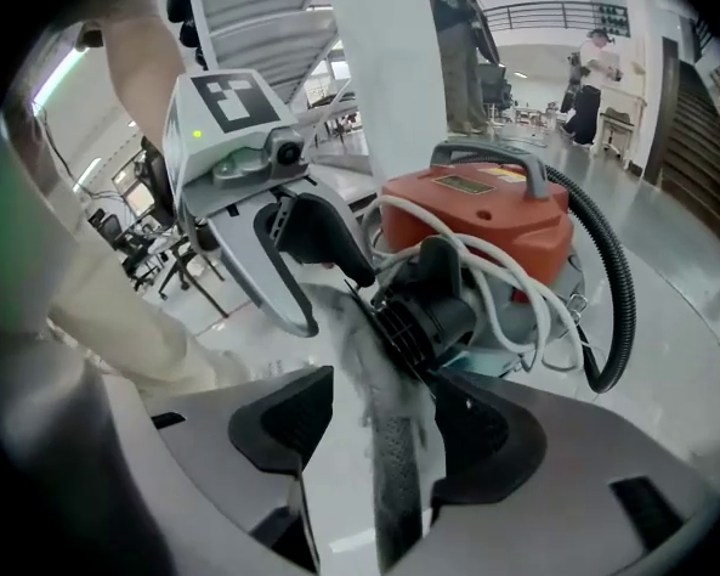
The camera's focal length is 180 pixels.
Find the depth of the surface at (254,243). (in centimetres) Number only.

10.2

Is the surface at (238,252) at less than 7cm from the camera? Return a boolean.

False

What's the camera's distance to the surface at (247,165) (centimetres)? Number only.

9.6

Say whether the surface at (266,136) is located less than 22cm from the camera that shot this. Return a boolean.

True

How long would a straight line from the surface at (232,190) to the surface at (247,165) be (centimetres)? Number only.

1.8

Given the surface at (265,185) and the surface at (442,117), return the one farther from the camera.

surface at (442,117)

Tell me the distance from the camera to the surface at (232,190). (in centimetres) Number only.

9.8

